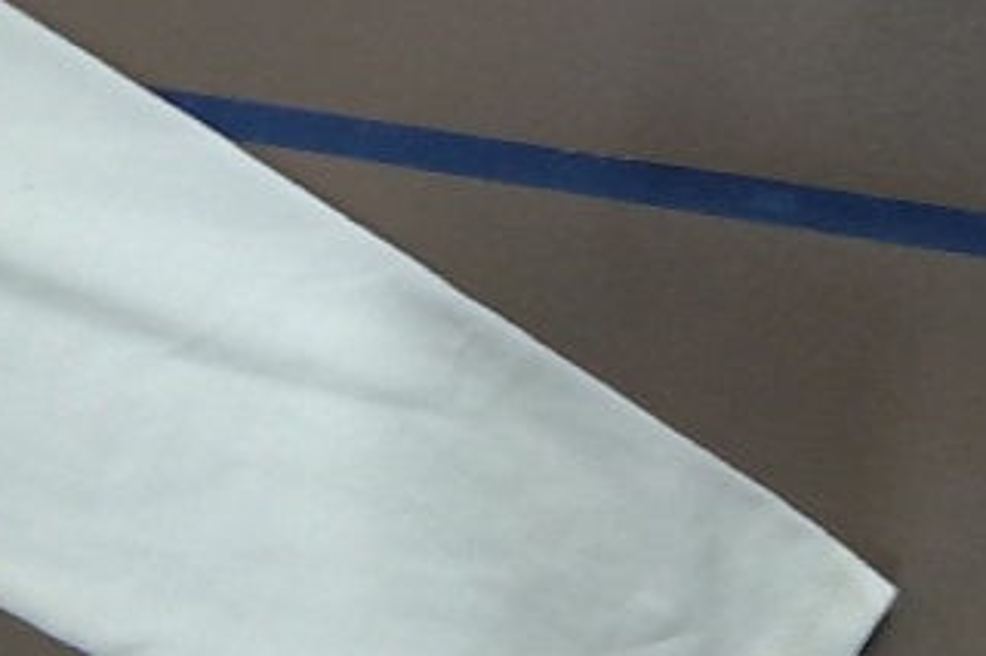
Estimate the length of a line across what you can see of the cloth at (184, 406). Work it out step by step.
True size ~ 12.6 cm
Edges: (47, 630), (312, 200)
Size in the image = sqrt((312 - 47)**2 + (630 - 200)**2) = 505 px
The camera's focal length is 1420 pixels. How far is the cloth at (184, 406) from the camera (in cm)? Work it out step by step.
Depth = focal length * true size / size in the image = 1420 * 12.6 / 505 = 35.4 cm
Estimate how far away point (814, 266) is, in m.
0.317
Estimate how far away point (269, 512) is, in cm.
34.1
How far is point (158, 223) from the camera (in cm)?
34.2
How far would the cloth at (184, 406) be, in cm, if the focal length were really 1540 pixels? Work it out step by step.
Depth = focal length * true size / size in the image = 1540 * 12.6 / 505 = 38.4 cm
